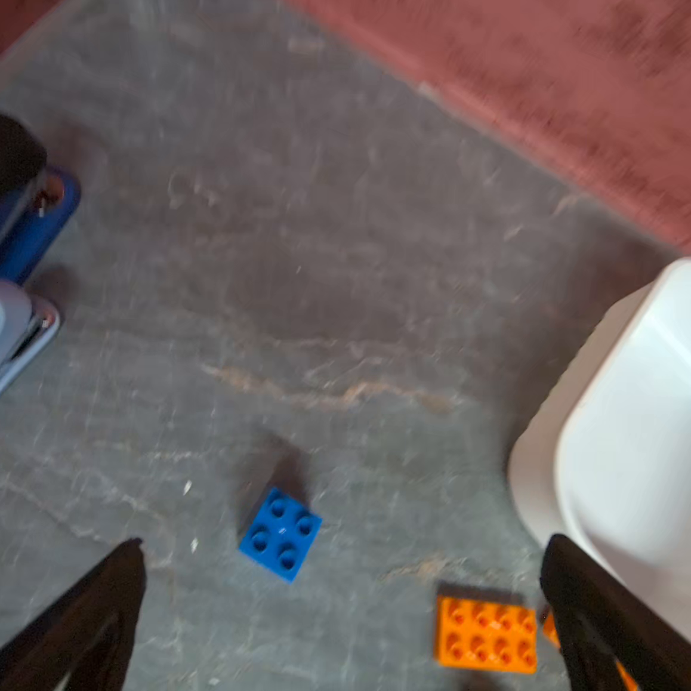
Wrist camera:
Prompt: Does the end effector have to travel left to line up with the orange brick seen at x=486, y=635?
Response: No

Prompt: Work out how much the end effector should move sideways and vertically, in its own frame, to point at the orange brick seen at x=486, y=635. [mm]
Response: 87 millimetres right and 175 millimetres down

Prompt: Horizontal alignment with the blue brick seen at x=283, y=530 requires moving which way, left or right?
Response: Left

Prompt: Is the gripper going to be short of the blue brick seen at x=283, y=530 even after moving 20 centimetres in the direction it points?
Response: No

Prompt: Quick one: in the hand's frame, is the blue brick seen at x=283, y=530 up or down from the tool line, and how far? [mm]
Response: 90 millimetres down

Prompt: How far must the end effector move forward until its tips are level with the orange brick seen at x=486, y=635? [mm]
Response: 78 millimetres

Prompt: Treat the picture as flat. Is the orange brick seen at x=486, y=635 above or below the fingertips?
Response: Below

